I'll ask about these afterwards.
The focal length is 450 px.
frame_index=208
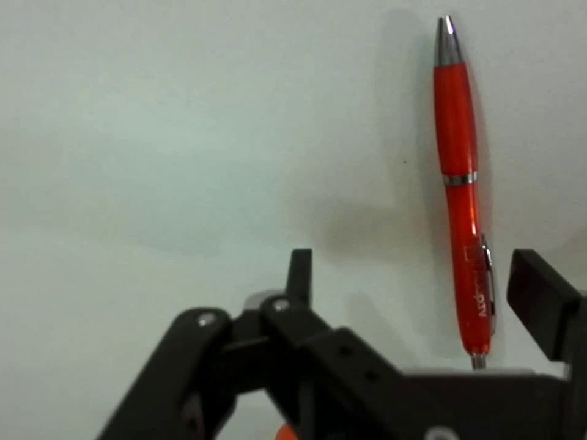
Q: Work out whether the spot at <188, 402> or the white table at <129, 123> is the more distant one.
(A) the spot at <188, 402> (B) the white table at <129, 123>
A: B
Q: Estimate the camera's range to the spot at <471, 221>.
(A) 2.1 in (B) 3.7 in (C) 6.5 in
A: C
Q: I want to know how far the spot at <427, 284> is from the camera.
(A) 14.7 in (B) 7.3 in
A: B
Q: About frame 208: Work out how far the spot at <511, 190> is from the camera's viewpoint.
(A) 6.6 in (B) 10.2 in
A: A
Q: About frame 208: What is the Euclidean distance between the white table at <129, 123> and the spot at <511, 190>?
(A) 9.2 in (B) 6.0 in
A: B
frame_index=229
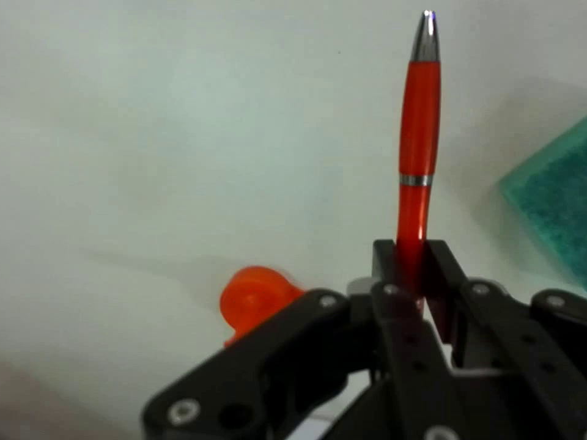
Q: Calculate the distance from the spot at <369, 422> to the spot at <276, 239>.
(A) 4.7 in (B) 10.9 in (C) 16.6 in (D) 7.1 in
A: D
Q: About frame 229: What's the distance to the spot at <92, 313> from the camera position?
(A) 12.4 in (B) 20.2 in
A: A
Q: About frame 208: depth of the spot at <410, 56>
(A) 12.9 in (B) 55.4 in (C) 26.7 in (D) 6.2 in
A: D
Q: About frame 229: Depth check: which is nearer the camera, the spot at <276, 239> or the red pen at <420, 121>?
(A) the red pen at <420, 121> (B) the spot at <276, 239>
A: A
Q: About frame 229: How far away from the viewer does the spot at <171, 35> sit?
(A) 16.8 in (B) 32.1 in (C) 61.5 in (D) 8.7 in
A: D
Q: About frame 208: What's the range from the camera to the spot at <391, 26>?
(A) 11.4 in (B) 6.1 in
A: B
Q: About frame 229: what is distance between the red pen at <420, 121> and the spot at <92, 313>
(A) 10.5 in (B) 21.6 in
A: A
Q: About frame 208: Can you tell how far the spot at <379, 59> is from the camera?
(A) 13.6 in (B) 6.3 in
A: B
